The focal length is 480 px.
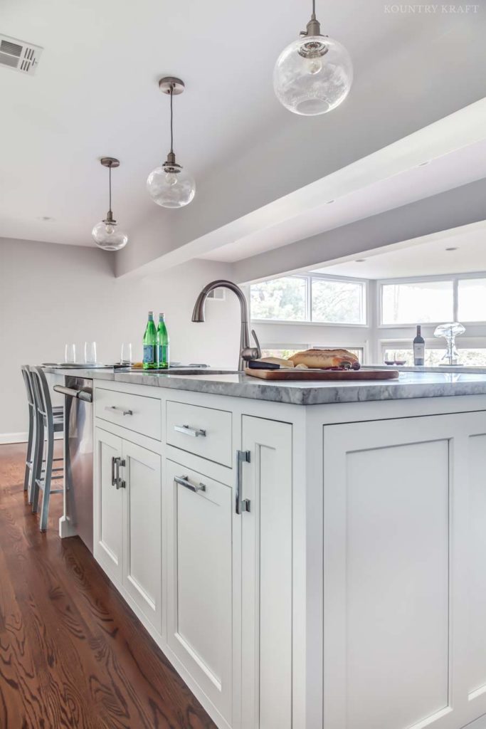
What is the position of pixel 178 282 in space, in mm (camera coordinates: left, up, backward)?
(959, 1207, -7152)

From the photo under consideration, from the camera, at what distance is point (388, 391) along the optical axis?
1.00 m

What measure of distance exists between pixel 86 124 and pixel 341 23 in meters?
1.81

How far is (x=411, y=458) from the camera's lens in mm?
1067

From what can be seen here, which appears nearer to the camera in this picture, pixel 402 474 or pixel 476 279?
pixel 402 474

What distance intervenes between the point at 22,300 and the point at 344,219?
4053 millimetres

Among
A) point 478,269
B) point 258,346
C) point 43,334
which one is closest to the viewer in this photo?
point 258,346

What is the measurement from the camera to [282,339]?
7891 mm

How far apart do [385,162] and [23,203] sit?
364cm

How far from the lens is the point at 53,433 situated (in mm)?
2828

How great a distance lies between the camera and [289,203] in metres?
3.57

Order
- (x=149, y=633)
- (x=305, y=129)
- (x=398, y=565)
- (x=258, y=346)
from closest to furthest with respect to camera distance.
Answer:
(x=398, y=565) → (x=149, y=633) → (x=258, y=346) → (x=305, y=129)

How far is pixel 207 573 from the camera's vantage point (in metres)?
1.26

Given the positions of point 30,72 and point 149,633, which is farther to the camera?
point 30,72

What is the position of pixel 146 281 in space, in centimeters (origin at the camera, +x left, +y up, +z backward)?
(138, 119, -695)

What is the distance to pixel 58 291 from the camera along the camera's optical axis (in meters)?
6.36

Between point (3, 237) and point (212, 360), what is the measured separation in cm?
330

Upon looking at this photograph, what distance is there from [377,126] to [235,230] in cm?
187

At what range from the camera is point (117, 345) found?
6.72 meters

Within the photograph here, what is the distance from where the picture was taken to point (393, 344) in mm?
8891

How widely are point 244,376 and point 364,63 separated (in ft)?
6.95

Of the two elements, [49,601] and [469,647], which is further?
[49,601]

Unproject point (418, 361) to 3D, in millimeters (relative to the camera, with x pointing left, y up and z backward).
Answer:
(-1430, 26, -3943)
